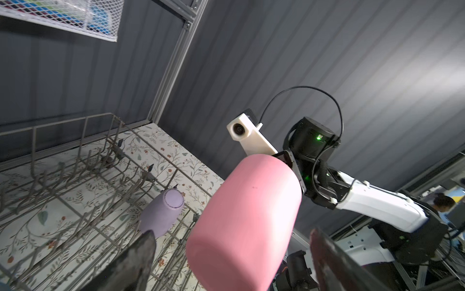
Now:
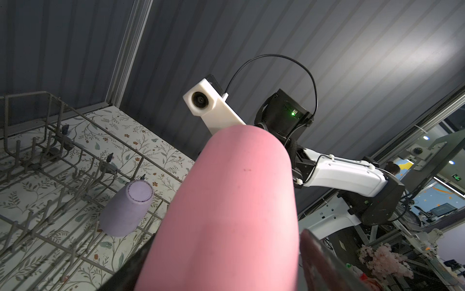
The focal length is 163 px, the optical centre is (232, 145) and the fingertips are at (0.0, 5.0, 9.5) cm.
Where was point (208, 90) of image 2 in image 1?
[245, 122]
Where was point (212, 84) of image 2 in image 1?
[249, 117]
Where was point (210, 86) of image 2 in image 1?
[247, 119]
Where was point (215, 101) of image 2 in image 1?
[250, 131]
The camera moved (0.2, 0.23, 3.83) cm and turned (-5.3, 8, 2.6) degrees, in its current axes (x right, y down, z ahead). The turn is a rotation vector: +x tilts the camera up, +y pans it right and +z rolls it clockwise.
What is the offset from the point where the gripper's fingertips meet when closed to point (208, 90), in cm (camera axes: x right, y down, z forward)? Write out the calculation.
In image 1: (245, 122)
Lens distortion: small, but non-square pixels can throw off triangulation
Estimated depth ≈ 18.9 cm
Right of the camera ≈ -2.7 cm
Down from the camera ≈ -6.0 cm
From the fingertips = (right, down, depth) − fingertips = (-2.7, -6.0, 18.9) − (0.0, 5.0, 9.5) = (-2.7, -11.0, 9.4) cm
If I closed now, would that point be between the fingertips? no
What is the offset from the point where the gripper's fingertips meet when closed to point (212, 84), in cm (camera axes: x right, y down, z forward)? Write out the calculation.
In image 1: (249, 117)
Lens distortion: small, but non-square pixels can throw off triangulation
Estimated depth ≈ 20.5 cm
Right of the camera ≈ -2.5 cm
Down from the camera ≈ -7.1 cm
From the fingertips = (right, down, depth) − fingertips = (-2.5, -7.1, 20.5) − (0.0, 5.0, 9.5) = (-2.5, -12.1, 11.0) cm
If I closed now, would that point be between the fingertips? no
